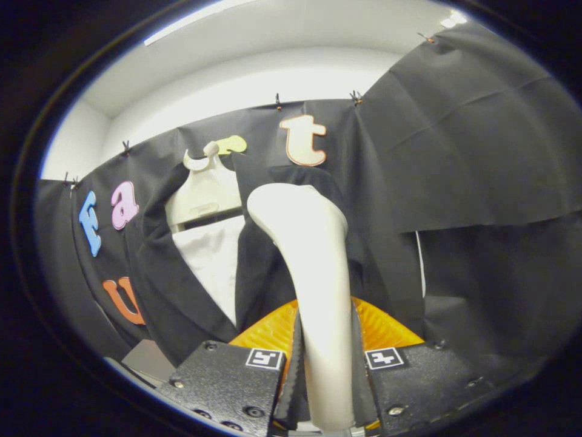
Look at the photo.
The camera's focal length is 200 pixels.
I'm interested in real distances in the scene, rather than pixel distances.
The straight-line distance between the spot at pixel (445,144) and the spot at pixel (411,235) is 44.5cm.
From the lens, the spot at pixel (392,266) is about 76.0cm away.
For the spot at pixel (348,119) versus the spot at pixel (296,329), closer to the camera is the spot at pixel (296,329).
